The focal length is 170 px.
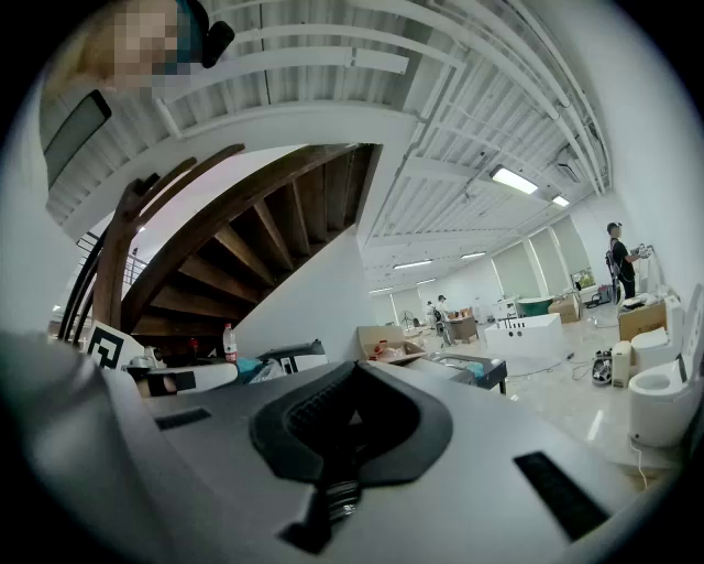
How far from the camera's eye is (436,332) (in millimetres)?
5251

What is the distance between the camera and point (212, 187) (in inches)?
28.08

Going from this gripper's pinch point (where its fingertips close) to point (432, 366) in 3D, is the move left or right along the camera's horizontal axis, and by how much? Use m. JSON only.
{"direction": "right", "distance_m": 0.434}

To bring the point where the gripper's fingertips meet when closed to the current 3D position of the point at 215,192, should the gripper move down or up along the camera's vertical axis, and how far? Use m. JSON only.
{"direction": "up", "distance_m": 0.566}

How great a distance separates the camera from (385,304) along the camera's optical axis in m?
5.531

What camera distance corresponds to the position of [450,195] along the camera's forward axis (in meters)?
2.091

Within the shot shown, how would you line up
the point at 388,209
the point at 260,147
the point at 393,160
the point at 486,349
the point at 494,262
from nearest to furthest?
the point at 260,147
the point at 393,160
the point at 388,209
the point at 486,349
the point at 494,262

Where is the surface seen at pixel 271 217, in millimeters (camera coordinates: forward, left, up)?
(1100, 633, 474)

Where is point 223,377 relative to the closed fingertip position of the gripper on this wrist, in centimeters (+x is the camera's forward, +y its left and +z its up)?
(3.7, 14.5, -5.5)

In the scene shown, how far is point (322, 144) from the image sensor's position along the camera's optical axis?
91.8 cm

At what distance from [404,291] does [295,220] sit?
502.9 centimetres

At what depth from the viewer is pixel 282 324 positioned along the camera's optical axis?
176.3cm

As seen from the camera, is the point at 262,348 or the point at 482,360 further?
the point at 262,348

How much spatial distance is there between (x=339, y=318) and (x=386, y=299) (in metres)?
3.851

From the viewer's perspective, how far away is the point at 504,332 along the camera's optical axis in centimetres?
254.7

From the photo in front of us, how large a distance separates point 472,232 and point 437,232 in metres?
1.055

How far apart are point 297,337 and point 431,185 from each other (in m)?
2.480

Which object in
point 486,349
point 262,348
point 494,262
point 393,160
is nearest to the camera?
point 393,160

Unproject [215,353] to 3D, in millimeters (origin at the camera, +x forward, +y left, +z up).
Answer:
(1507, 1662, -832)

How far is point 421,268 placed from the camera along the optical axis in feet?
15.581

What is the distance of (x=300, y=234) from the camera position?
1469 mm

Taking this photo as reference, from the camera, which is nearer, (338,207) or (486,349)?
(338,207)

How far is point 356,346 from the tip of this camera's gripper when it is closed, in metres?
1.931

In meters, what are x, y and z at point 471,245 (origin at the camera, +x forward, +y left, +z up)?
(4.140, -3.249, 1.050)

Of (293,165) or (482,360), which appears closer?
(293,165)

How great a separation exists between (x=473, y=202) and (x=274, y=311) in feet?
11.181

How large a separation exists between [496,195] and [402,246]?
2075 mm
